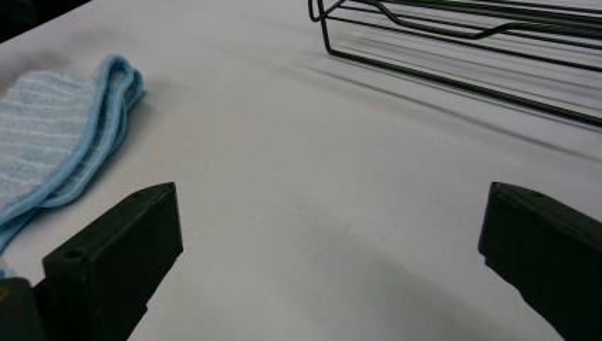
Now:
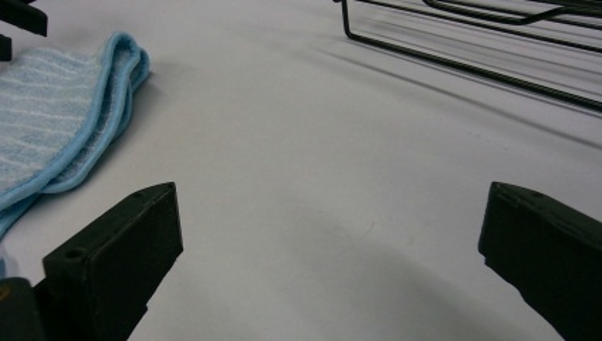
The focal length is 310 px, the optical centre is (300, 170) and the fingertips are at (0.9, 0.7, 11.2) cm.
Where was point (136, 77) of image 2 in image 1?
[130, 97]
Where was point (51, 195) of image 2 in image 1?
[49, 209]
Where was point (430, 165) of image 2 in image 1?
[403, 170]
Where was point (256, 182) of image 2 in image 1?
[243, 190]
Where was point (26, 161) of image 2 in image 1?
[26, 177]
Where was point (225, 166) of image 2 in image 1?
[214, 177]
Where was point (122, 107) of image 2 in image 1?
[117, 124]
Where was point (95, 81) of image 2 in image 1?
[91, 101]
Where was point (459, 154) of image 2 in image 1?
[429, 158]
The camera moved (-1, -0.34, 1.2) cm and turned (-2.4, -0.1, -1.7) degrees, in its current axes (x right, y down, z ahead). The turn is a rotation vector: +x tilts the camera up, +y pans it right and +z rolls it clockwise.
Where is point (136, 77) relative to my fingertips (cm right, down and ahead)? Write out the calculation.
Same point in image 1: (130, 97)
Lens distortion: small
Without the rotation = (130, 97) rotated by (2.4, 0.1, 1.7) degrees = (131, 78)
Parallax in x = 131 - 136 = -5 px, too small to triangulate
Estimated depth ~ 25.6 cm
Right of the camera ~ -13.7 cm
Down from the camera ~ -7.7 cm
From the fingertips = (right, down, depth) - fingertips = (-13.7, -7.7, 25.6) - (0.9, 0.7, 11.2) = (-14.6, -8.4, 14.4) cm
Between the fingers? no
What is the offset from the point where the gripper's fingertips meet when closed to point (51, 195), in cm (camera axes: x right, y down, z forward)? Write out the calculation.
Same point in image 1: (49, 209)
Lens distortion: small
Without the rotation = (49, 209) rotated by (2.4, 0.1, 1.7) degrees = (50, 188)
Parallax in y = 188 - 195 = -7 px, too small to triangulate
Estimated depth ~ 20.2 cm
Right of the camera ~ -16.4 cm
Down from the camera ~ 1.7 cm
From the fingertips = (right, down, depth) - fingertips = (-16.4, 1.7, 20.2) - (0.9, 0.7, 11.2) = (-17.3, 1.0, 9.0) cm
Between the fingers? no
